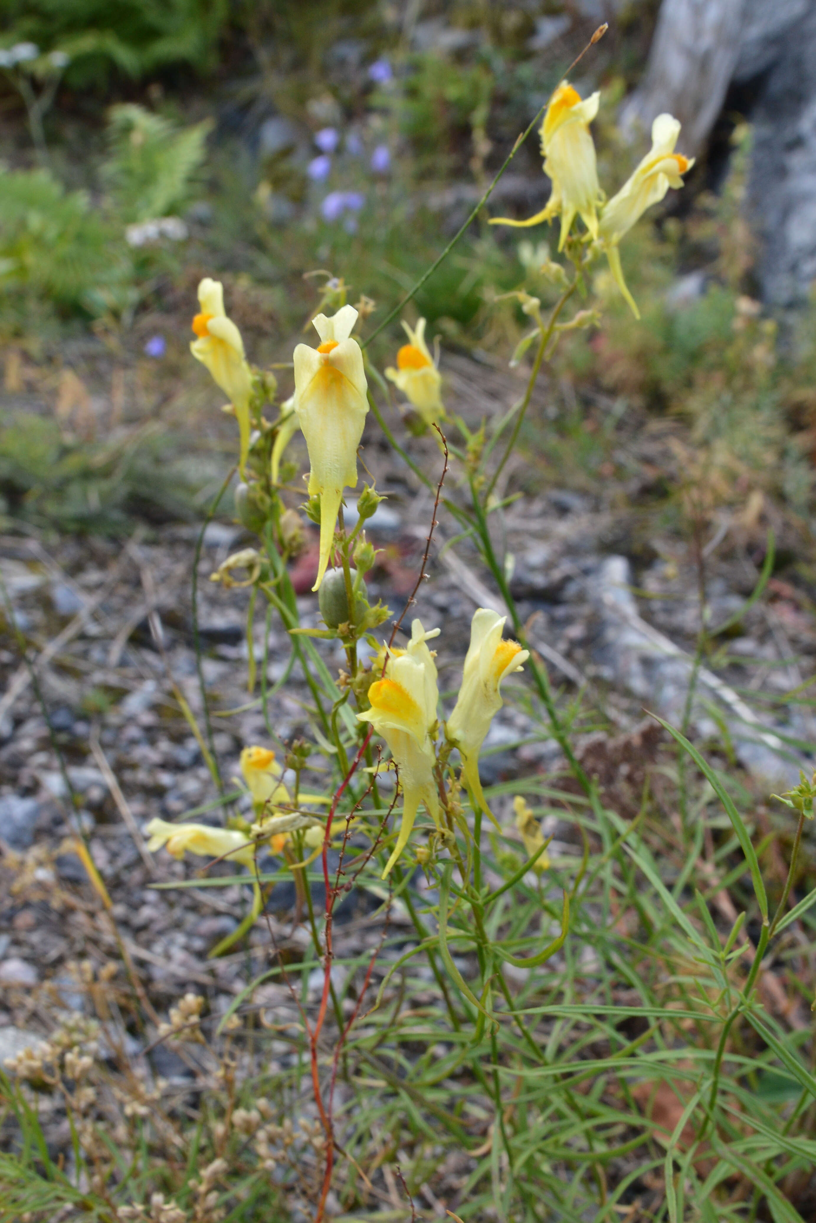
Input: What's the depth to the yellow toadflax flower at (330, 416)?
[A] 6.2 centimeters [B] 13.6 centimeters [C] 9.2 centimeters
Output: [B]
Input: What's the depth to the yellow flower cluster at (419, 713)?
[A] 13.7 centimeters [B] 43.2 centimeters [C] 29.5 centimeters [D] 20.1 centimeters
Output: [A]
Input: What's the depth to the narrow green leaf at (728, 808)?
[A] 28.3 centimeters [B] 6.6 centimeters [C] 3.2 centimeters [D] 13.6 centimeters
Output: [D]
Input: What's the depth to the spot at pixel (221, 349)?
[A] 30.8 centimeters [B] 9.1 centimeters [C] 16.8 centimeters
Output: [C]
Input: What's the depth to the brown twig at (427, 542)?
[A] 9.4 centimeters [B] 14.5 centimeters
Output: [B]
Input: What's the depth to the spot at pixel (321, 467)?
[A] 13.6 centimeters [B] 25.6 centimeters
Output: [A]
